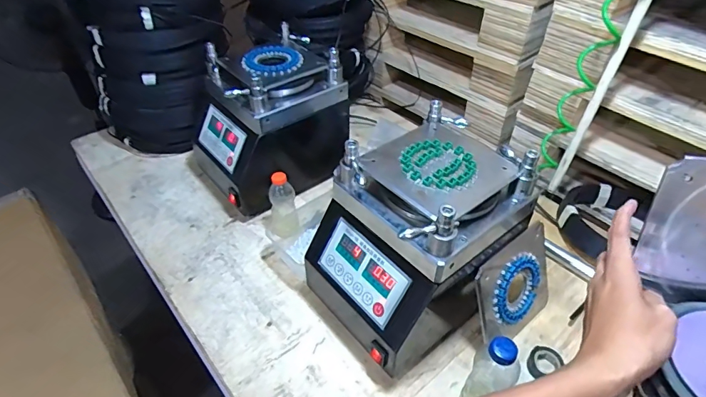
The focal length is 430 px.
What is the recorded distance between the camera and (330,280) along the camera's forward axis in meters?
0.670

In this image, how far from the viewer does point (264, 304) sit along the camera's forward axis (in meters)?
0.755

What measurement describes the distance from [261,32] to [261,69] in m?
0.465

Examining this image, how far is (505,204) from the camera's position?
604mm

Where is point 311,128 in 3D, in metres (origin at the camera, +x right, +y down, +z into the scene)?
(-0.096, -0.164, 0.997)

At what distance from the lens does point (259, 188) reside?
2.929ft

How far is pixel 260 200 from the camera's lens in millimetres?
911

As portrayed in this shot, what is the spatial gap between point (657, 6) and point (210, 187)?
3.619 ft

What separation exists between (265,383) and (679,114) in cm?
87.7

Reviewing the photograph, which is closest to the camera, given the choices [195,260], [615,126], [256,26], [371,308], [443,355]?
[371,308]

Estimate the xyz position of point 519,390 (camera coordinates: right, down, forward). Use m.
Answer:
(0.127, 0.147, 0.326)

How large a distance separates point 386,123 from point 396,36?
19.46 inches

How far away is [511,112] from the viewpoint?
1.079 m

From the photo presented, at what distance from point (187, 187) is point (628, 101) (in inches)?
37.70

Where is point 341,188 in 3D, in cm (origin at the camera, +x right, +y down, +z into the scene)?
(-1.6, -1.4, 63.1)

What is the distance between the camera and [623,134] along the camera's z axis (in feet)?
3.201

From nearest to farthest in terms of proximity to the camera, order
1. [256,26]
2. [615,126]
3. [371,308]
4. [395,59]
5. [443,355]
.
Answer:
[371,308] → [443,355] → [615,126] → [256,26] → [395,59]

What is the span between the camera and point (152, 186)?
1002 millimetres

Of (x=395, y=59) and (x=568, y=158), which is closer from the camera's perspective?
(x=568, y=158)

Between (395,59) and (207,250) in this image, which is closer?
(207,250)

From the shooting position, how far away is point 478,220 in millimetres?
577

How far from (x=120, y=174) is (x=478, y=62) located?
3.068 ft

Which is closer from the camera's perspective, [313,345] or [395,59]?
[313,345]
